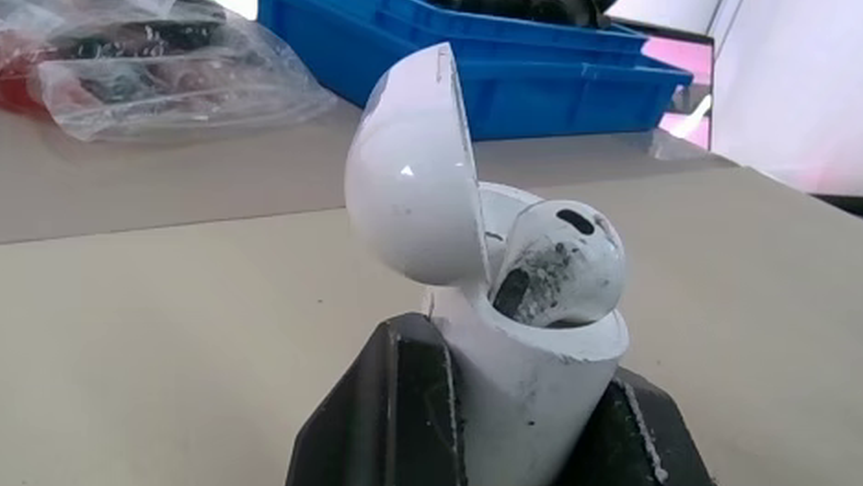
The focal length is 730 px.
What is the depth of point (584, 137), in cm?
63.9
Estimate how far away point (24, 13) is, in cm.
38.2
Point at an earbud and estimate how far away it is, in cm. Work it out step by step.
Location: (563, 271)
Endpoints: (505, 252), (623, 281)
Span in the image = √((623 − 505)² + (281 − 252)²) = 122 px
Real span ≈ 1.2 cm
Depth = focal length × real span ÷ span in the image = 730 × 1.2 ÷ 122 = 7.2 cm
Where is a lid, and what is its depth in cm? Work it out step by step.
Location: (411, 188)
Endpoints: (344, 185), (473, 162)
Span in the image = √((473 − 344)² + (185 − 162)²) = 131 px
Real span ≈ 1.2 cm
Depth = focal length × real span ÷ span in the image = 730 × 1.2 ÷ 131 = 6.7 cm
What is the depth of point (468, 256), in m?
0.069
